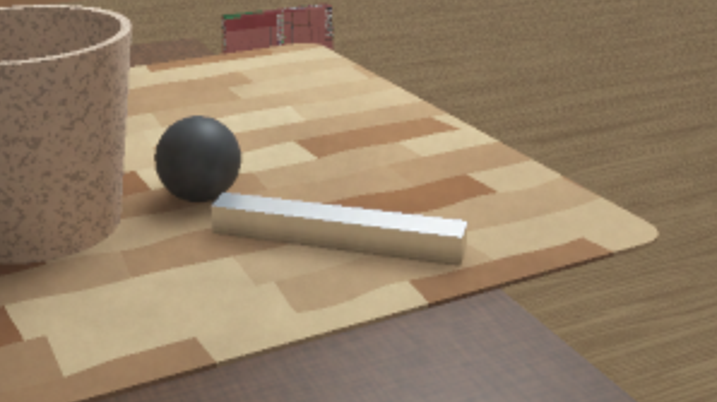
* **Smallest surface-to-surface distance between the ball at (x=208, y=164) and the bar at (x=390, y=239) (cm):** 0.7 cm
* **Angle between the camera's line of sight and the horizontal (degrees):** 25°
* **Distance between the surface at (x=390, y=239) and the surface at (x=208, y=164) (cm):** 9.0 cm
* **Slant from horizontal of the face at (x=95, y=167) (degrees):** 82°
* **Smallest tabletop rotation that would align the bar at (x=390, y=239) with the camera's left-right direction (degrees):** 15°
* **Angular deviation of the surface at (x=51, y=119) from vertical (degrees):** 7°
